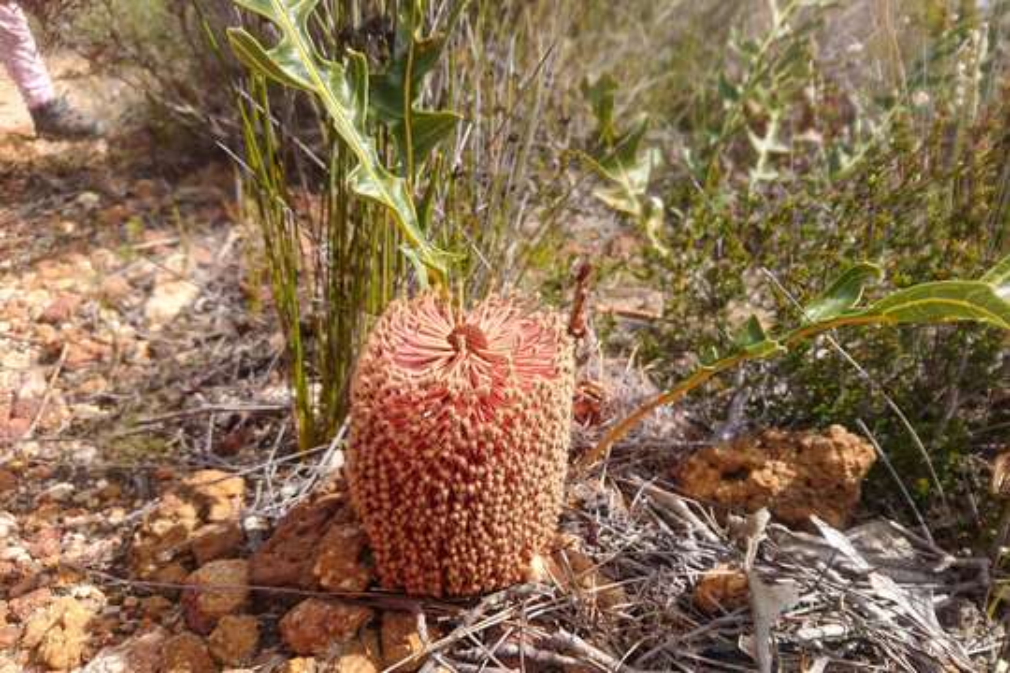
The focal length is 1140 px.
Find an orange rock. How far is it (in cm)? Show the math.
Pixel: (782, 473)
Opposite edges: (676, 475), (868, 470)
Apparent size = √((868 - 676)² + (475 - 470)²) = 192 px
Real size ≈ 8.0 cm
Depth = focal length × real size / apparent size = 1140 × 8.0 / 192 = 47.5 cm
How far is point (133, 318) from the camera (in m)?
0.581
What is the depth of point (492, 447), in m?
0.378
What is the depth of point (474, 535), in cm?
39.3
